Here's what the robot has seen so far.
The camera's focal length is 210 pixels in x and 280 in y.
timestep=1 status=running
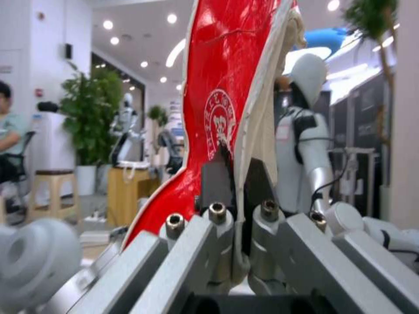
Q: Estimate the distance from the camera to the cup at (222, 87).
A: The cup at (222, 87) appears at a camera distance of 0.5 ft.
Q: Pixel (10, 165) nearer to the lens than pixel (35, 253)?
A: No.
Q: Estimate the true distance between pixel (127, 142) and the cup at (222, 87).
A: The distance from pixel (127, 142) to the cup at (222, 87) is 12.8 ft.
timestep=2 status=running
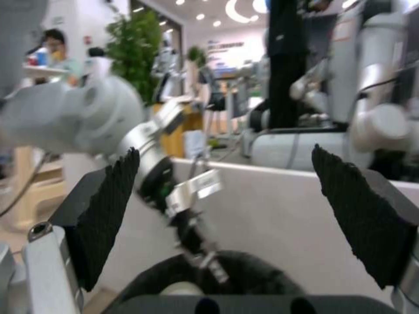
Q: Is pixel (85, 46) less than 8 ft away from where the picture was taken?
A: No.
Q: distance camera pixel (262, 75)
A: Judging by eye, pixel (262, 75) is 7.9 ft from the camera.
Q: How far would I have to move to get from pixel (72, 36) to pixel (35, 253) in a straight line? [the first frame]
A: The estimated distance from pixel (35, 253) to pixel (72, 36) is 15.1 ft.
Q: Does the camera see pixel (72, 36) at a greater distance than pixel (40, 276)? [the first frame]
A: Yes.
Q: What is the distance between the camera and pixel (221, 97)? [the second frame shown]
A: The camera is separated from pixel (221, 97) by 10.6 ft.
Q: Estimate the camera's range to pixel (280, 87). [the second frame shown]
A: Relative to the camera, pixel (280, 87) sits at a depth of 5.7 ft.
